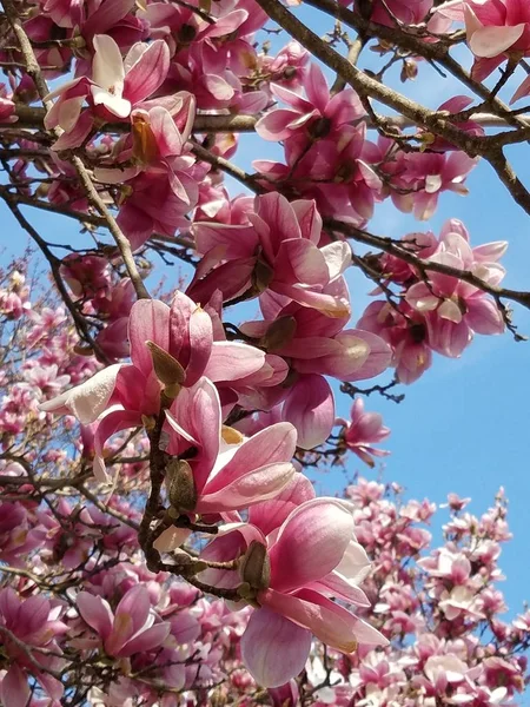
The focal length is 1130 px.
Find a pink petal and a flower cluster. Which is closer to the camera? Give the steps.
Pink petal: at (324, 619), depth ≈ 63.5 cm
Flower cluster: at (437, 298), depth ≈ 114.1 cm
Compare the depths: 63.5 < 114.1
Answer: pink petal
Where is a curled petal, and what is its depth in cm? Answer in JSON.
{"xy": [275, 648], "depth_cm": 64.8}
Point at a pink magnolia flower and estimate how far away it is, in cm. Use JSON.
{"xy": [141, 374], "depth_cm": 65.8}
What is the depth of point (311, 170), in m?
1.101
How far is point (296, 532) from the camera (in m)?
0.635
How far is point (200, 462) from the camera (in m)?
0.629
